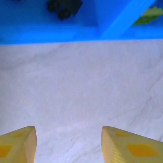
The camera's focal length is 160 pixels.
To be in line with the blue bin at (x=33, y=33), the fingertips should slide 3 cm left.
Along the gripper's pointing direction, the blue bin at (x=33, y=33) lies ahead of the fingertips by 8 cm.
